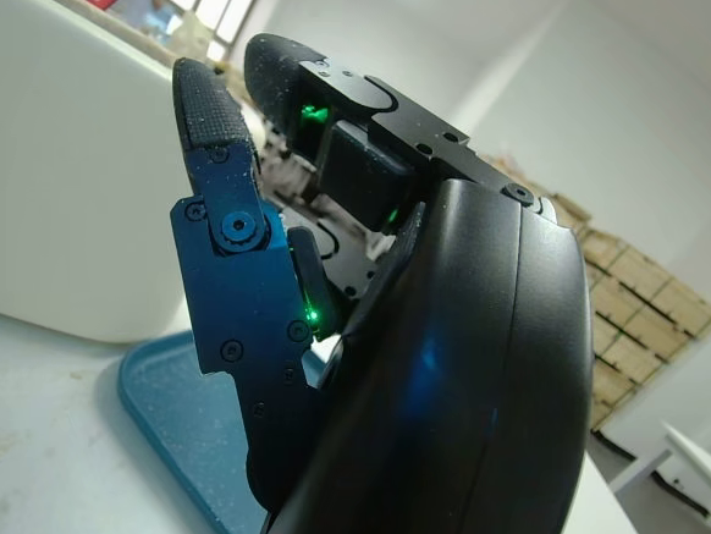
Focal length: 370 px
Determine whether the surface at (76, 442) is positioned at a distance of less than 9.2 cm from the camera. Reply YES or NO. NO
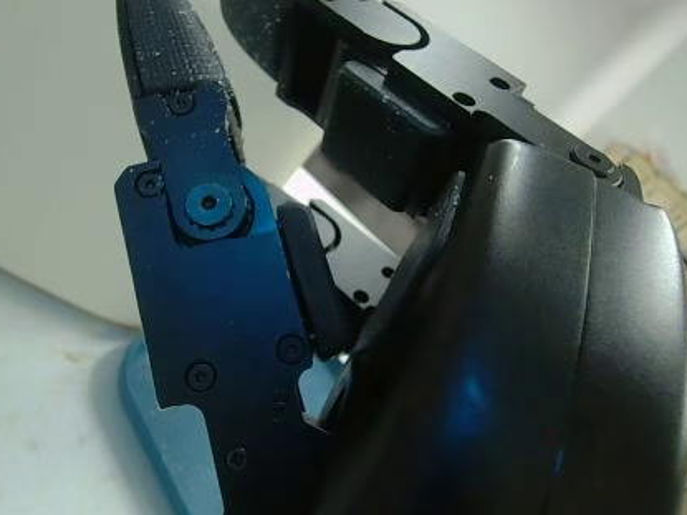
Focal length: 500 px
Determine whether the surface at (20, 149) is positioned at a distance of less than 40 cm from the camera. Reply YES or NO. YES
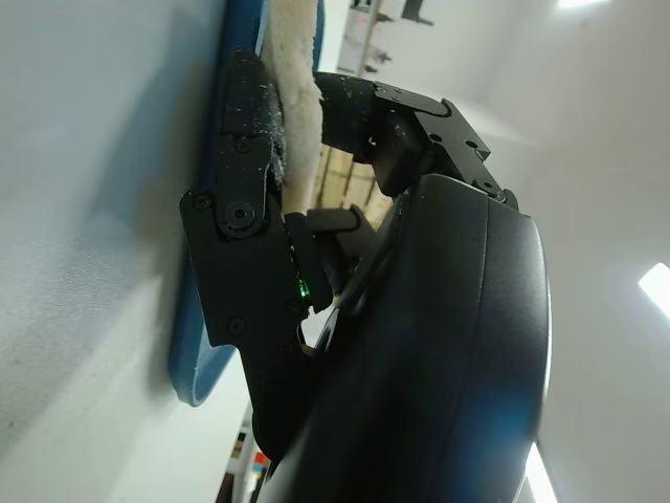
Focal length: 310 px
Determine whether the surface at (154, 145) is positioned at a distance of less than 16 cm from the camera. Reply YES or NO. YES
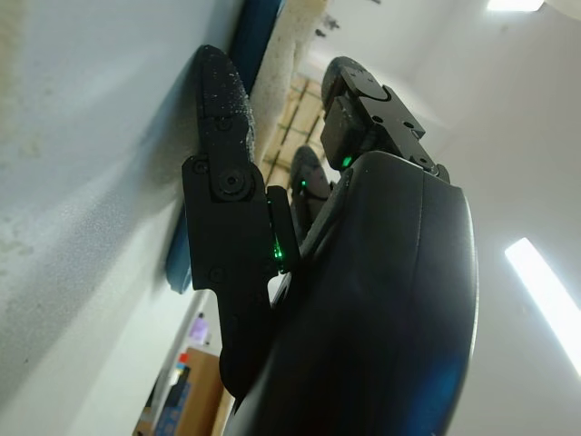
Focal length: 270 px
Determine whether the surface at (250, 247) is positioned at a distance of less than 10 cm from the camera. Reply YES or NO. YES
